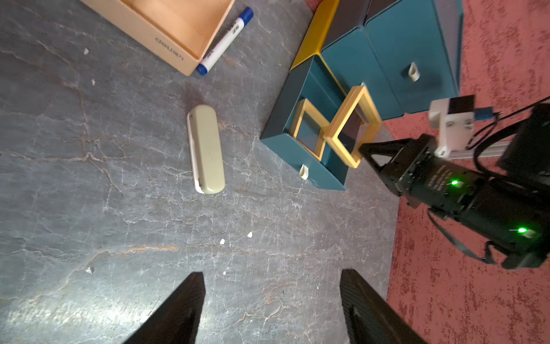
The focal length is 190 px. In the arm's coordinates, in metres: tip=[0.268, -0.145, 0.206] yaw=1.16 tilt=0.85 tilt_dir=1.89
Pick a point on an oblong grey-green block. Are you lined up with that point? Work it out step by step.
Oblong grey-green block: pixel (206, 149)
Where the gripper would land if it went straight down: (173, 221)
Error right in the picture ≈ 0.026 m
Error up in the picture ≈ 0.083 m
Picture right, in the arm's axes = (cos(yaw), sin(yaw)) = (cos(1.16), sin(1.16)) = (0.399, 0.917)
Picture up, in the arm's axes = (-sin(yaw), cos(yaw)) = (-0.917, 0.399)
Move = error right · picture right + error up · picture up = 0.026 · (0.399, 0.917) + 0.083 · (-0.917, 0.399) = (-0.066, 0.057) m
Target = tip + move = (0.268, -0.145) + (-0.066, 0.057) = (0.202, -0.088) m
Distance to move = √((-0.066)² + 0.057²) = 0.087 m
Lined up (within 0.02 m)? 0.087 ≥ 0.02, so no
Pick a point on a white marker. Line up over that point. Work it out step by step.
White marker: pixel (227, 42)
Where the gripper would land if it went straight down: (173, 221)
Error right in the picture ≈ 0.064 m
Error up in the picture ≈ 0.242 m
Picture right, in the arm's axes = (cos(yaw), sin(yaw)) = (cos(1.16), sin(1.16)) = (0.399, 0.917)
Picture up, in the arm's axes = (-sin(yaw), cos(yaw)) = (-0.917, 0.399)
Move = error right · picture right + error up · picture up = 0.064 · (0.399, 0.917) + 0.242 · (-0.917, 0.399) = (-0.196, 0.155) m
Target = tip + move = (0.268, -0.145) + (-0.196, 0.155) = (0.072, 0.010) m
Distance to move = √((-0.196)² + 0.155²) = 0.250 m
Lined up before moving (within 0.02 m)? 0.250 ≥ 0.02, so no
